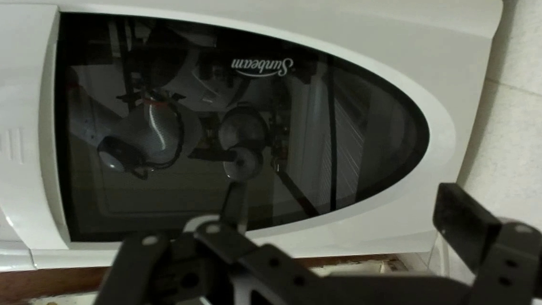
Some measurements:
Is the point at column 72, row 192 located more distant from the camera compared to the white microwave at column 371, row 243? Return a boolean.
False
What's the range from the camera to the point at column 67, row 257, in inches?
11.8 in.
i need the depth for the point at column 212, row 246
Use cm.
10.5 cm.
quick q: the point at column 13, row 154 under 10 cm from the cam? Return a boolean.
False
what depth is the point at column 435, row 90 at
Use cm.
29.1 cm.
